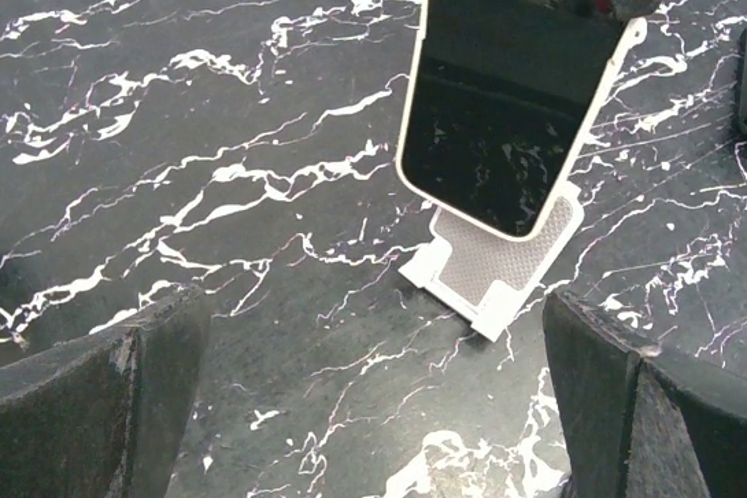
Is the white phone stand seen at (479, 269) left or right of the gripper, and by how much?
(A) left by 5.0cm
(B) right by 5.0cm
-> B
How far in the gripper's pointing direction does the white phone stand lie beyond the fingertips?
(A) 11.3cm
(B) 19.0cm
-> A
